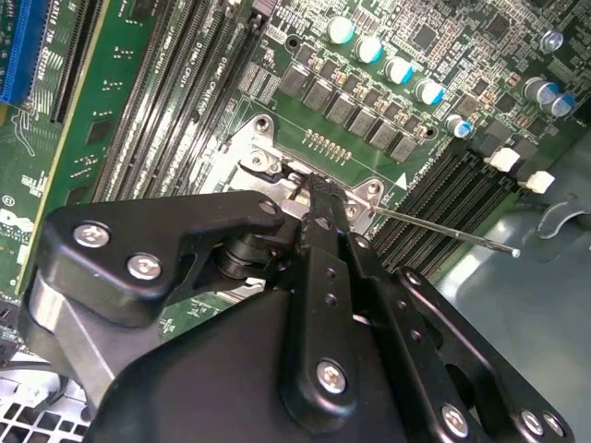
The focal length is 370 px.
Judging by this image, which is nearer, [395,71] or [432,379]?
[432,379]

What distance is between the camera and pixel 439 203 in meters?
0.16

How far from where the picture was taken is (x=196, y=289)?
0.324ft

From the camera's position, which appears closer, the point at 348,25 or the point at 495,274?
the point at 348,25

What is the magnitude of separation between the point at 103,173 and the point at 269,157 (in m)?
0.07

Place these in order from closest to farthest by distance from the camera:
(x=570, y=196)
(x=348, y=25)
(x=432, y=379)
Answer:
(x=432, y=379) < (x=348, y=25) < (x=570, y=196)

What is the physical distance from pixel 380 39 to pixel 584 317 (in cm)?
12.2

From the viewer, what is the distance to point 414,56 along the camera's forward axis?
0.444 ft

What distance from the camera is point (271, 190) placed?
6.12 inches

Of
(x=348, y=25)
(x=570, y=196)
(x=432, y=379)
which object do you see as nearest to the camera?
(x=432, y=379)

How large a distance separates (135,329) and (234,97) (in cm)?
10.0

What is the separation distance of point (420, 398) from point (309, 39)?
4.69 inches

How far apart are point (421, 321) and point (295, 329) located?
37 millimetres

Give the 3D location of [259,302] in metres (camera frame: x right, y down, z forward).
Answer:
(-0.008, 0.018, 0.080)

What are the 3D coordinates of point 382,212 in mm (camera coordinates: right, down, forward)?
(40, -3, 165)

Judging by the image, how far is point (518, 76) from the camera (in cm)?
14.0

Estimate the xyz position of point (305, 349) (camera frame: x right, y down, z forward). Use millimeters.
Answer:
(2, 23, 65)

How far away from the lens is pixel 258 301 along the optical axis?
0.08 meters

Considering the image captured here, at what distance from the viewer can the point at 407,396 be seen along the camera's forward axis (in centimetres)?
7.0

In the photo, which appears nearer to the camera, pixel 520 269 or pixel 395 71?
pixel 395 71

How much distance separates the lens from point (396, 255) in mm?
180

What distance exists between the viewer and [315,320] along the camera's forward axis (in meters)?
0.07

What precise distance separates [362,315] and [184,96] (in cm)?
10.3
